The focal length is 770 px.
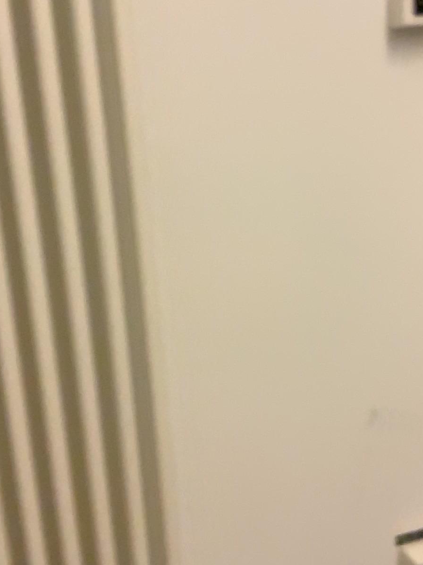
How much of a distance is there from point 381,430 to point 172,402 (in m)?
0.37

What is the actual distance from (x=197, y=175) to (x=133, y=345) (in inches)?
10.2

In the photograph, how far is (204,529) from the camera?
1.25 meters

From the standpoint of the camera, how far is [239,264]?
1.16 meters

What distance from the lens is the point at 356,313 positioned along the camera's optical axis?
1.23m

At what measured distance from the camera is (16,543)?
1.11 m

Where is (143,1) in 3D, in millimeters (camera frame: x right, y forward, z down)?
(-91, 1025, -376)

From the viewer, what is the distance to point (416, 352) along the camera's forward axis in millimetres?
1279

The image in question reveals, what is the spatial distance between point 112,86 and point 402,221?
512 mm

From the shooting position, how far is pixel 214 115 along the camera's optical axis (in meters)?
1.09

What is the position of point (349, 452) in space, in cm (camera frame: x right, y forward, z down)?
(23, 129, 28)

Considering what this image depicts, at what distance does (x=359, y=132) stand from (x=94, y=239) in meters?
0.44

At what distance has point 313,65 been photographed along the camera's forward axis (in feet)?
3.65

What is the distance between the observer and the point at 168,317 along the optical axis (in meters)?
1.15

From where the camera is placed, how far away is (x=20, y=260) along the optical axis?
101 cm

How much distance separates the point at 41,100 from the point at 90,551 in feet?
2.07

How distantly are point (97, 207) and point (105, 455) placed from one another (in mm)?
372

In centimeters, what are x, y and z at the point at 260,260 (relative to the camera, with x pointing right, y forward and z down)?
(7, 117, -3)
